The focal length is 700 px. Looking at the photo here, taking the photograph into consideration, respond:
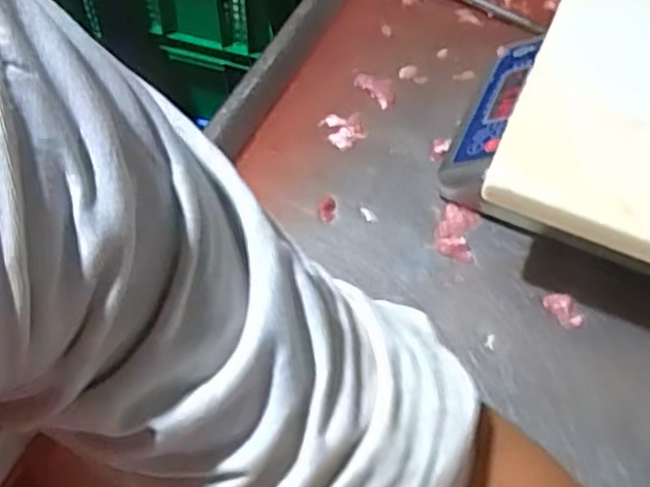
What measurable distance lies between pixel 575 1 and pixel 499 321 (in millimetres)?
309

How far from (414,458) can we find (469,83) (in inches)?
24.98

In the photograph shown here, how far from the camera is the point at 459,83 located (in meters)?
0.81

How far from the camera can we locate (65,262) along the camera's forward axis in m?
0.17

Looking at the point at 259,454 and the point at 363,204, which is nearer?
the point at 259,454

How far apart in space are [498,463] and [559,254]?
0.42 meters

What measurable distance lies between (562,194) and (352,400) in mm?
370

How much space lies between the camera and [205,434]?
0.22 metres

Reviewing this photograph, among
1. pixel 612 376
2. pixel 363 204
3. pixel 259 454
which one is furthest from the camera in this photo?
pixel 363 204

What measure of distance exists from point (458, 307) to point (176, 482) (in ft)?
1.49

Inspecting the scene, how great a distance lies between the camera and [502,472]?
296 millimetres

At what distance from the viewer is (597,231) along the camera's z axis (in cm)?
54.8

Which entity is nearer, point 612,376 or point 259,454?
point 259,454

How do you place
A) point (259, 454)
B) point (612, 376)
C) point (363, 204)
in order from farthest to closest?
point (363, 204) → point (612, 376) → point (259, 454)

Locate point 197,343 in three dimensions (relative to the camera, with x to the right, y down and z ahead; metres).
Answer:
(-0.036, 0.027, 0.201)

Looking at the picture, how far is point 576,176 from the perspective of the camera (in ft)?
1.83

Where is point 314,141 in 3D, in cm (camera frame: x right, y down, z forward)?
(-1.2, -11.5, 76.2)

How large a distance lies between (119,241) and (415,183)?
0.59 meters

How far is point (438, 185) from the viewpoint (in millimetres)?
716

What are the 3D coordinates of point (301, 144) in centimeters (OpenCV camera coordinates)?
(-2.7, -11.1, 76.4)

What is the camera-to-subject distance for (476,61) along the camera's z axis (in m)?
0.83

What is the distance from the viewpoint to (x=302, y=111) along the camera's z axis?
788 millimetres
